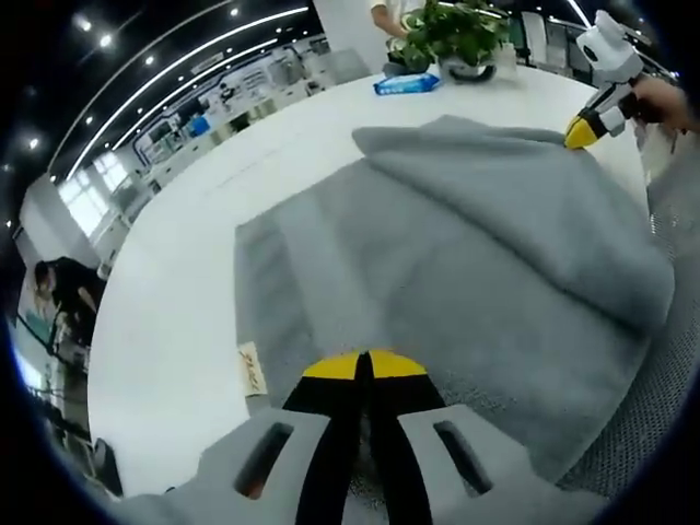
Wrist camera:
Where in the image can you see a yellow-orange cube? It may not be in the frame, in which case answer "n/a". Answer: n/a
quick q: the towel at [461, 252] under 3 inches from the cam? (Y/N)
It may not be in the frame, in which case answer "n/a". Answer: N
Any idea how far the point at [373, 270] is from the point at [451, 294]? A rough figure will do. Don't use digits. Answer: two inches
What's the camera depth reading for the small label? A rough figure will do. Don't use digits. It may not be in the frame, in which case answer "n/a". Answer: five inches
